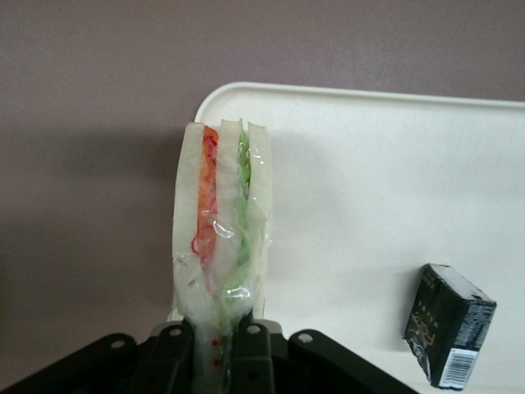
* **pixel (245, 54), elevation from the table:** 0.0 cm
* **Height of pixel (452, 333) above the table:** 5.7 cm
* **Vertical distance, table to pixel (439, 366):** 5.7 cm
